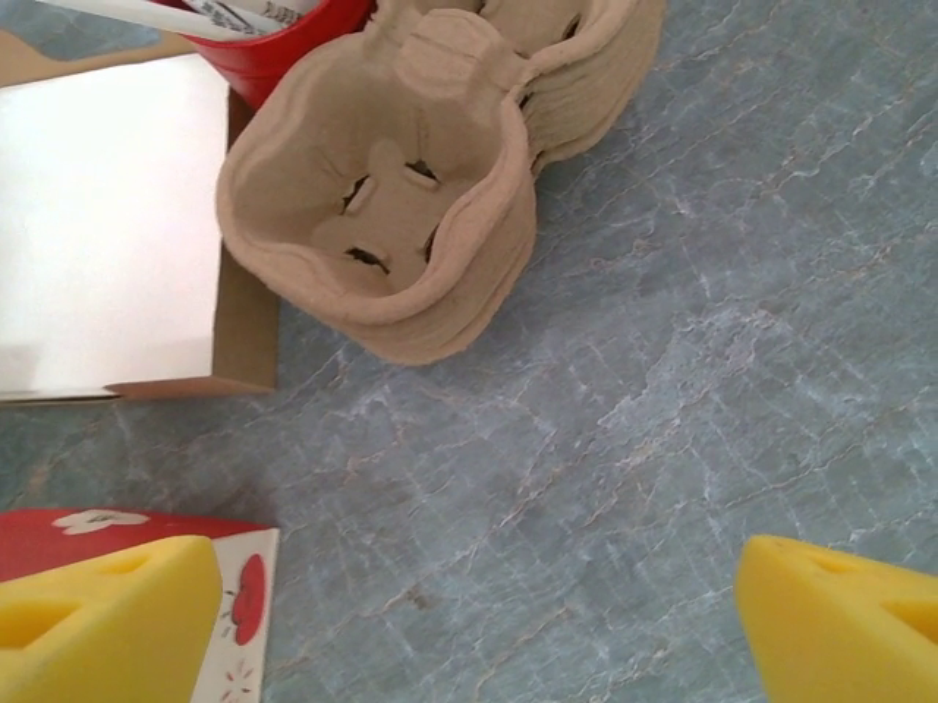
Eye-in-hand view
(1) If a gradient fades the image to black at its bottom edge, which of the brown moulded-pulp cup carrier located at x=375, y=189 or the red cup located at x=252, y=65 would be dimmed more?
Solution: the brown moulded-pulp cup carrier
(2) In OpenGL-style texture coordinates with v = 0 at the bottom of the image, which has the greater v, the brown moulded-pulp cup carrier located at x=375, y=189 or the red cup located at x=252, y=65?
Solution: the red cup
